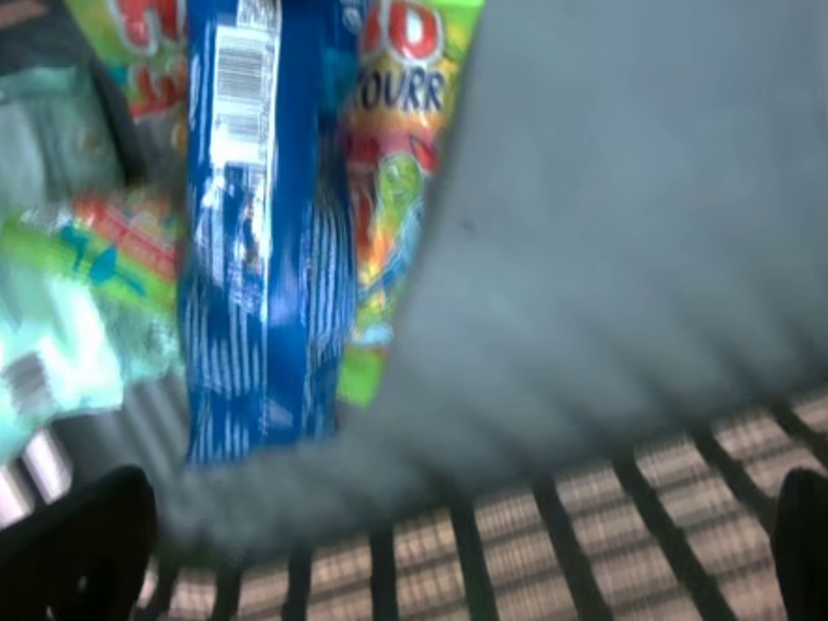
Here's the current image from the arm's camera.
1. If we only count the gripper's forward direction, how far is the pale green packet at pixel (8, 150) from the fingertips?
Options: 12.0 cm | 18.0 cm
12.0 cm
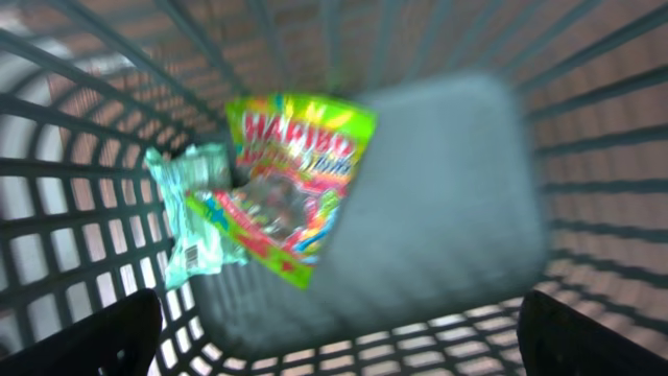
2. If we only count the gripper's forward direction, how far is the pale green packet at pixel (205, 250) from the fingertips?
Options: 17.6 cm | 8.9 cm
17.6 cm
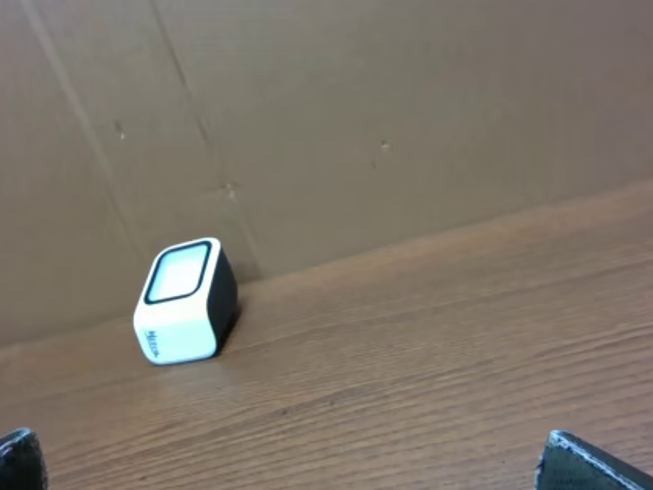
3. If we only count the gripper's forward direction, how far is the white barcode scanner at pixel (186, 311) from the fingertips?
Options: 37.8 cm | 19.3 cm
37.8 cm
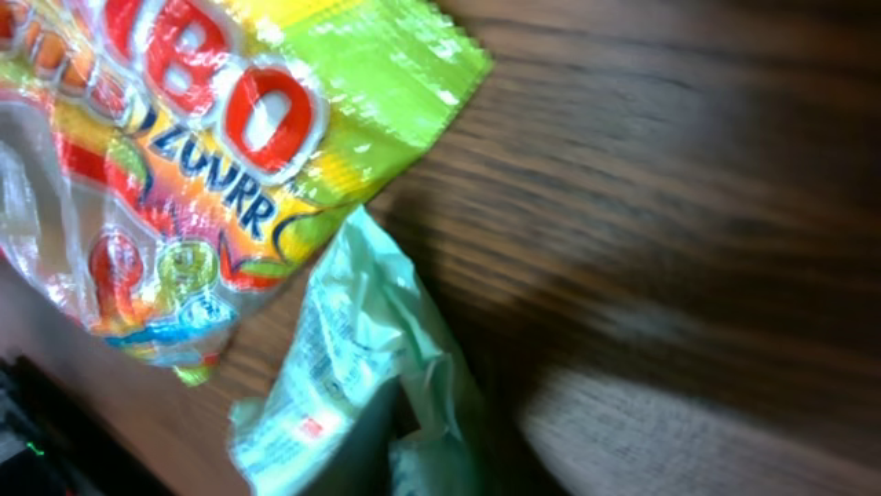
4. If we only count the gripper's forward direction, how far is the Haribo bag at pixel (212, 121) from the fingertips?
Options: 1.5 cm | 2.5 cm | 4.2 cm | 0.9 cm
2.5 cm
